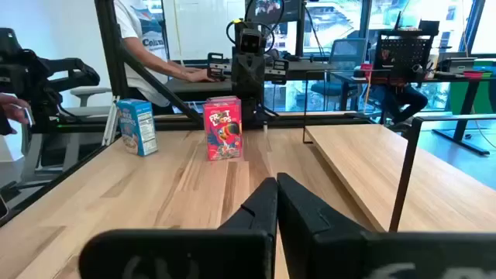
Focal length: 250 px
| the red box near (221, 108) camera range | 0.544 m. |
| the blue cereal box near (135, 115) length estimate | 0.133 m. |
| lens-to-blue cereal box near (135, 115) distance | 0.559 m. |
| line length the blue cereal box near (135, 115) to the red box near (221, 108) | 0.195 m. |
| breadth of the red box near (221, 108) | 0.079 m. |
